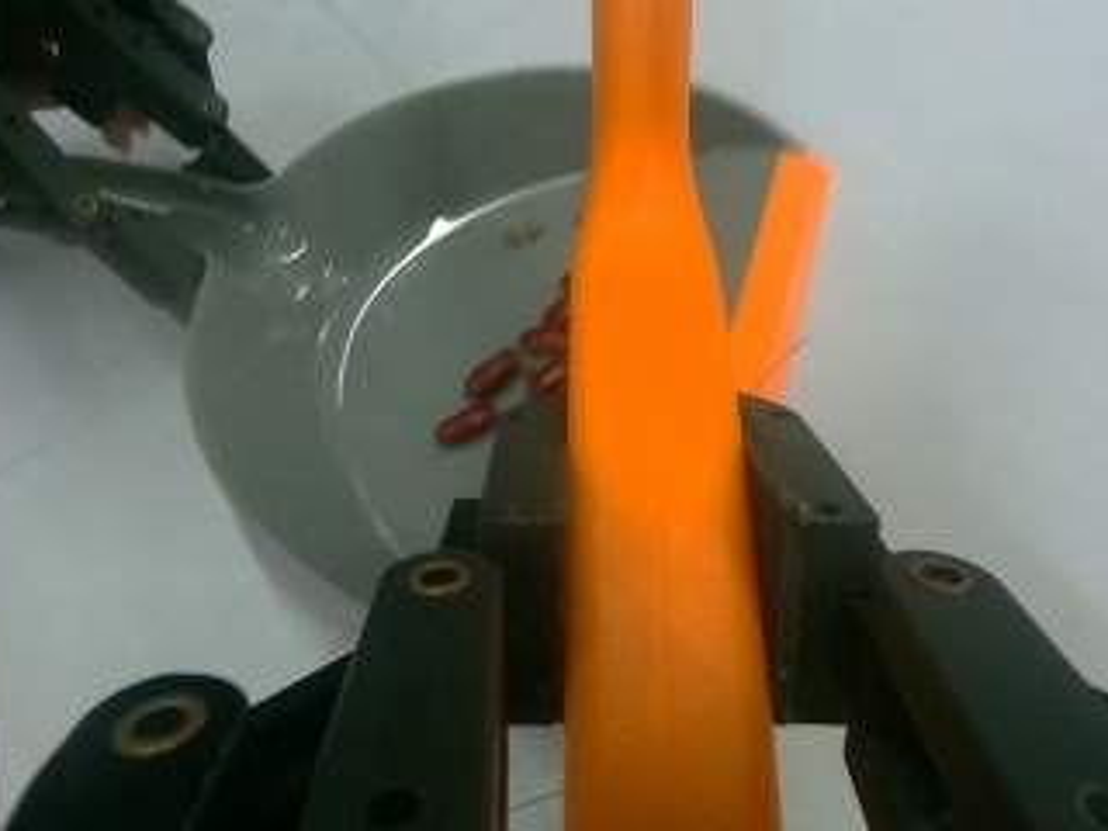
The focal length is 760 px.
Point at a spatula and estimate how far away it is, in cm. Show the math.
Position in the image: (649, 434)
Edge pixels: (569, 415), (739, 415)
Apparent size = 739 − 569 = 170 px
Actual size ≈ 2.1 cm
Depth = focal length × actual size ÷ apparent size = 760 × 2.1 ÷ 170 = 9.4 cm
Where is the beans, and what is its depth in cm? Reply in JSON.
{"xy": [496, 386], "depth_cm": 20.9}
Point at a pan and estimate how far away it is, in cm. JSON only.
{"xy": [330, 417], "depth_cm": 21.6}
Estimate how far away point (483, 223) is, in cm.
24.9
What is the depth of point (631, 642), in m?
0.078
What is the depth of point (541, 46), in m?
0.297
